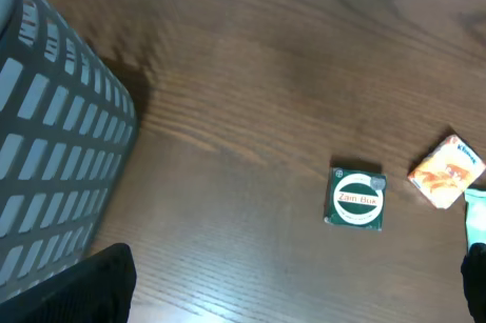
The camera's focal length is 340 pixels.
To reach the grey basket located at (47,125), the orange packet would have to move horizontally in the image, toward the left.
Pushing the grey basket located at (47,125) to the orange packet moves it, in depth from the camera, farther
